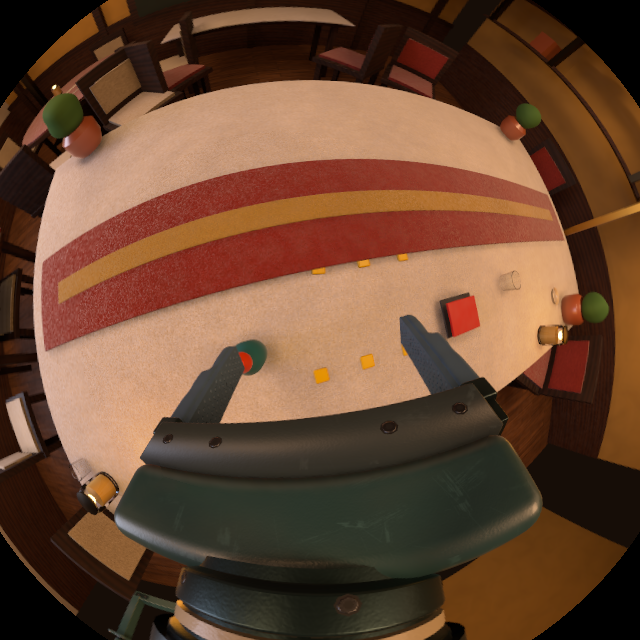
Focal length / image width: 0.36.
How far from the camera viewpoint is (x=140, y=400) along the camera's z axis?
19.42 inches

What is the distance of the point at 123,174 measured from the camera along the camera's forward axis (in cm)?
49.9

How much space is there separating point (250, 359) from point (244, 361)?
0.56 inches

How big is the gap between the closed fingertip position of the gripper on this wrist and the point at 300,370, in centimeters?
44.3

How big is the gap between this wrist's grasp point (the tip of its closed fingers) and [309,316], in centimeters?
43.9

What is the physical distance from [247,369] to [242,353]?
28mm

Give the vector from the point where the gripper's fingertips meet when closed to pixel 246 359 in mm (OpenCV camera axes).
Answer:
(-118, 48, 208)

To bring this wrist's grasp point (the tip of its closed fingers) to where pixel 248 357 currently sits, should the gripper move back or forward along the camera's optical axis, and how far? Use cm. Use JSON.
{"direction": "forward", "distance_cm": 21.3}

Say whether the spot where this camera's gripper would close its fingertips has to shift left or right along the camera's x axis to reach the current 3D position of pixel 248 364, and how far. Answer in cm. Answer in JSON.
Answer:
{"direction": "left", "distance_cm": 11.5}

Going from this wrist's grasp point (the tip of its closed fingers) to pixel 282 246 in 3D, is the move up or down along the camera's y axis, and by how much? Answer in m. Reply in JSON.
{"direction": "up", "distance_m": 0.207}

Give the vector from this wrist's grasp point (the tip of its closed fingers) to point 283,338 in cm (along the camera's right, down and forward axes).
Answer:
(-9.0, 3.0, 42.3)

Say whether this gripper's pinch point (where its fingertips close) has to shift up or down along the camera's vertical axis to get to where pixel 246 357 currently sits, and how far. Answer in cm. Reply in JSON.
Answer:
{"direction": "down", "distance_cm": 4.5}

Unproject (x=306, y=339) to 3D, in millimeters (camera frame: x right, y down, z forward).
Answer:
(-34, 49, 585)

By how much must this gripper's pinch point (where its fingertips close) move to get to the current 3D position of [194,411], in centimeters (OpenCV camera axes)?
(-5.7, 2.7, -6.0)

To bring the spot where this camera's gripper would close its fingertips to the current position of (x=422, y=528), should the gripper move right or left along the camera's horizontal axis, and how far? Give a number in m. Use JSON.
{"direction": "right", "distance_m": 0.020}

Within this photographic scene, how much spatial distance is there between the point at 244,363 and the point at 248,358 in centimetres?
1.4

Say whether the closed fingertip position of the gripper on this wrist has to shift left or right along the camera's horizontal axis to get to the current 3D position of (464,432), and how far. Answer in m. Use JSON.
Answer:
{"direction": "right", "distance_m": 0.037}

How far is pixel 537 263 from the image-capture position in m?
0.80

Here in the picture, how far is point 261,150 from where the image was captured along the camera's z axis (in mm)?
590

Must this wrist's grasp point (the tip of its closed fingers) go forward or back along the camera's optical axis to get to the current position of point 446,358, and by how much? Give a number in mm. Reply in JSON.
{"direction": "back", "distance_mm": 60}
